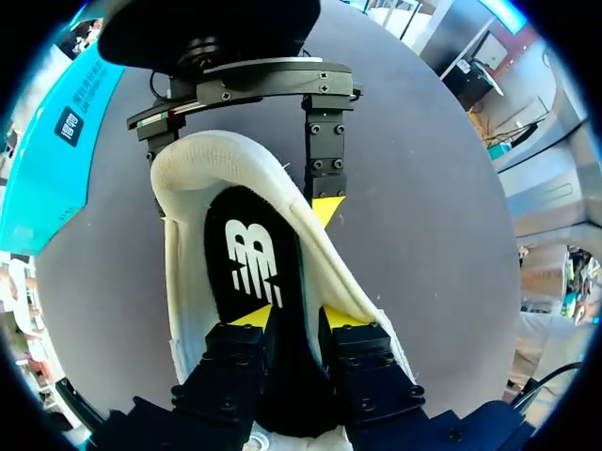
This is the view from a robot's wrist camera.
From the lens, the black insole at pixel <249, 255> is about 4.7 inches away.
From the lens, the surface at <349, 184> is about 7.0 inches away.
From the lens, the surface at <323, 170> is about 4.2 inches away.
From the lens, the surface at <398, 321> is about 6.3 inches away.
